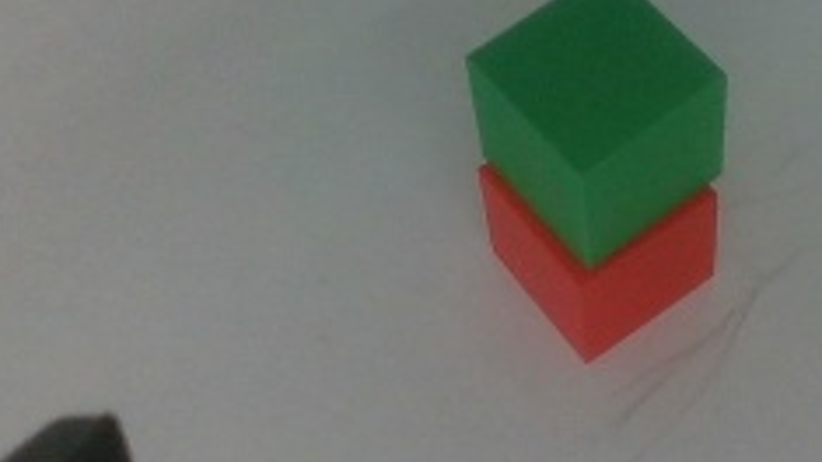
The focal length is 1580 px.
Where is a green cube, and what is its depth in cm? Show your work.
Location: (596, 85)
Edges: (530, 14), (674, 208)
Span in pixels = √((674 - 530)² + (208 - 14)²) = 242 px
Actual span ≈ 6.7 cm
Depth = focal length · actual span / span in pixels = 1580 · 6.7 / 242 = 43.7 cm
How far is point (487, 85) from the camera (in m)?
0.410
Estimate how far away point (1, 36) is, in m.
0.586
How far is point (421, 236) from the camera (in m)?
0.521
